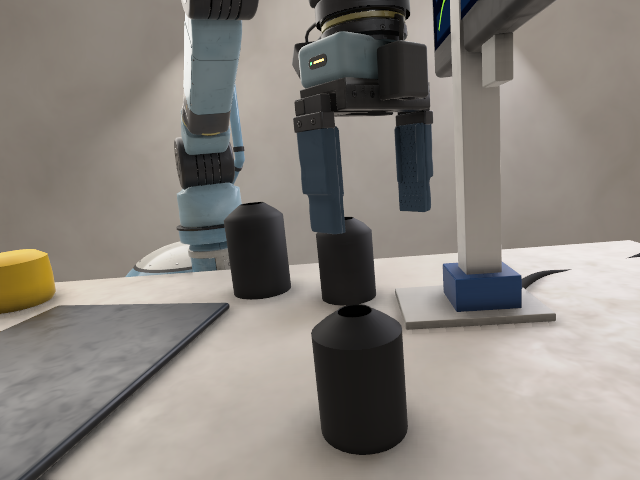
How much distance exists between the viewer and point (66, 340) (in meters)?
0.634

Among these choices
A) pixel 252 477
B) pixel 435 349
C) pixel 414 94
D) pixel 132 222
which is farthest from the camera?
pixel 132 222

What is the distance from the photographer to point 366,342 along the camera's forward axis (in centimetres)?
34.1

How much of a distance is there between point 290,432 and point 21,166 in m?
2.289

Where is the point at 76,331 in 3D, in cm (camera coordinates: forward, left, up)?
(66.7, 38.2, -14.4)

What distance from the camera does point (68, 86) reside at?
1994mm

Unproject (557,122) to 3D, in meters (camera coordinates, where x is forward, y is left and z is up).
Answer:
(1.872, -1.046, 0.517)

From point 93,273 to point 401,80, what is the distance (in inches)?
89.28

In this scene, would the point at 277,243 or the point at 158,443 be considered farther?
the point at 277,243

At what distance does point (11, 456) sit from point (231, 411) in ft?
0.632

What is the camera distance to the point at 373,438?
35.3cm

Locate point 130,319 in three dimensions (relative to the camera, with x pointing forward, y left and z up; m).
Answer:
(0.698, 0.311, -0.131)

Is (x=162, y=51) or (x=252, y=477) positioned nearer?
(x=252, y=477)

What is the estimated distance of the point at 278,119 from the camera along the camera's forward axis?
6.417 feet

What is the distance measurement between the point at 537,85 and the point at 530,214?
0.566m

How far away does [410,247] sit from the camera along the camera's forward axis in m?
2.033

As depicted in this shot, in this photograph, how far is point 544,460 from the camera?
331 millimetres

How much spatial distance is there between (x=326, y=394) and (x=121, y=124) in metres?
2.020

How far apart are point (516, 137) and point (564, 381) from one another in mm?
1703

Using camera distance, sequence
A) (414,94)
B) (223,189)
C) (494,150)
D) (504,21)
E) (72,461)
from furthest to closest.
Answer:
(223,189)
(494,150)
(504,21)
(72,461)
(414,94)

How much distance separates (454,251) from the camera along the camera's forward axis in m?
2.021

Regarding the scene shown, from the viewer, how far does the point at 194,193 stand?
1.055 meters

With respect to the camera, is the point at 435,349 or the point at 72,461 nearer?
the point at 72,461
